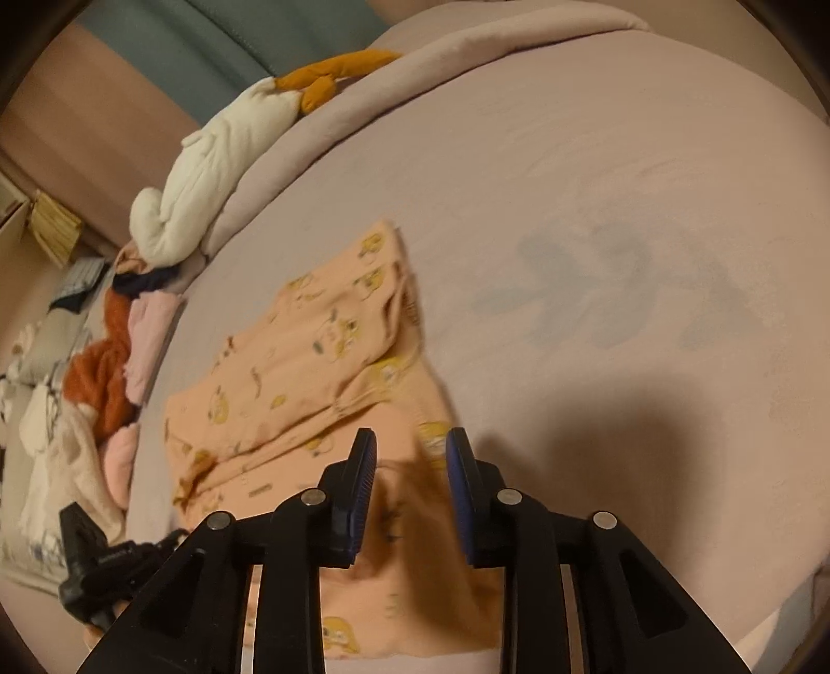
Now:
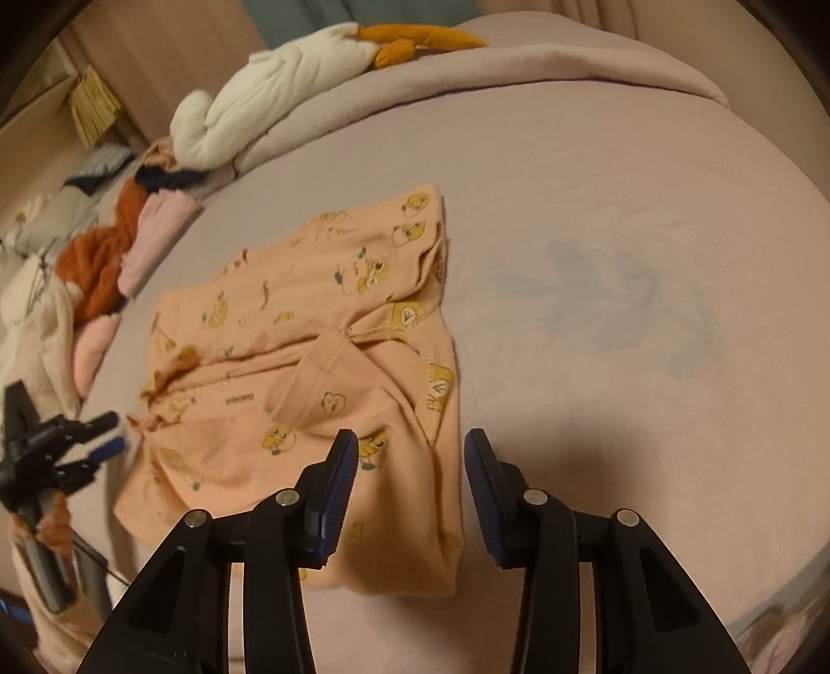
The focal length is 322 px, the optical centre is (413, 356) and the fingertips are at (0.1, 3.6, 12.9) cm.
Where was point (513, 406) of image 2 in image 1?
[524, 441]
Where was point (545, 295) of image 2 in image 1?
[528, 304]
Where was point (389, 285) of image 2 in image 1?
[364, 346]
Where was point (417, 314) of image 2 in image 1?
[399, 370]
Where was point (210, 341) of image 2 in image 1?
[219, 440]
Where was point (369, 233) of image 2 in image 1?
[334, 293]
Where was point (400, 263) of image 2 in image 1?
[368, 319]
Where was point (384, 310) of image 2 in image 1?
[364, 374]
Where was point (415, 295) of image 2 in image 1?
[390, 351]
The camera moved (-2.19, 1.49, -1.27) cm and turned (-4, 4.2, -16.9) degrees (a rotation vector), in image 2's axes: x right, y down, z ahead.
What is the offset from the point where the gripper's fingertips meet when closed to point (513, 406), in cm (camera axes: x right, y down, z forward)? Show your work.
In image 1: (524, 441)
Lens distortion: small
Without the rotation = (524, 441) rotated by (4, -4.2, 16.9) degrees = (472, 440)
Shift in x = 472 - 513 = -41 px
Pixels from centre = 472 - 413 = 59 px
Depth = (focal length * move right - pixels from centre * move ahead) / shift = (322 * (-2.19) - 59 * (-1.27)) / (-41) = (-705.18 - (-74.93)) / (-41) = -630.25 / (-41) = 15.4 cm
Right of the camera ~ 5.0 cm
Down from the camera ~ 2.5 cm
Offset = (right, down, depth) - fingertips = (5.0, 2.5, 15.4) - (0.1, 3.6, 12.9) = (4.9, -1.1, 2.5) cm
Is that point where the fingertips would close? no
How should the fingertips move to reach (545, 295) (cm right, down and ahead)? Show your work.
In image 1: (528, 304)
Lens distortion: too large to triangulate
Depth by eye ~ 17.2 cm
Right of the camera ~ 7.6 cm
Down from the camera ~ -3.5 cm
Offset = (right, down, depth) - fingertips = (7.6, -3.5, 17.2) - (0.1, 3.6, 12.9) = (7.5, -7.1, 4.3) cm
Is that point where the fingertips would close? no
